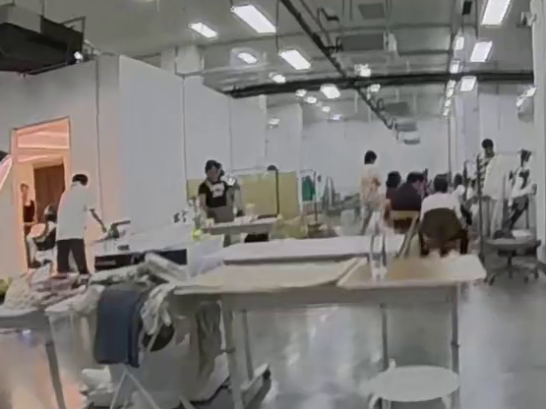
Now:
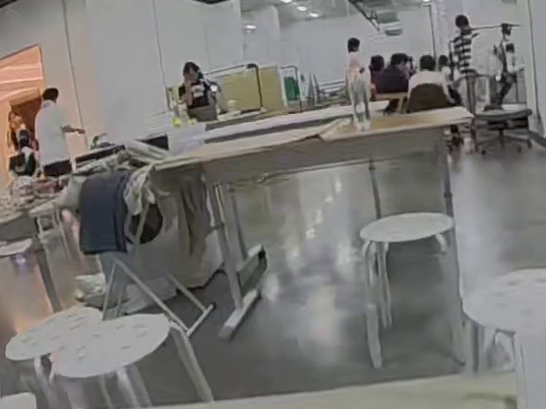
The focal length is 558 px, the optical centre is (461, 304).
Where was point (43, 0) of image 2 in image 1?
[78, 73]
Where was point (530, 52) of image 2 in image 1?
[544, 181]
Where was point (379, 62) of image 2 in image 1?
[395, 179]
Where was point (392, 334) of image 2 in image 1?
out of view
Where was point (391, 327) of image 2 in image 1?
out of view
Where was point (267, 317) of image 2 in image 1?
out of view
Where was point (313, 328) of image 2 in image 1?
out of view
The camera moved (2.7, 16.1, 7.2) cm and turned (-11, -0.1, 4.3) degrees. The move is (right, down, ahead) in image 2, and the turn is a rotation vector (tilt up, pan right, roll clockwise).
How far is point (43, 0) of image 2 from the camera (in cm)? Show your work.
Same point in image 1: (78, 73)
Lens distortion: too large to triangulate
Depth ≈ 488.0 cm
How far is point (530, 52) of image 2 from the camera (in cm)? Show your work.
Same point in image 1: (544, 181)
Lens distortion: too large to triangulate
Depth ≈ 526.4 cm
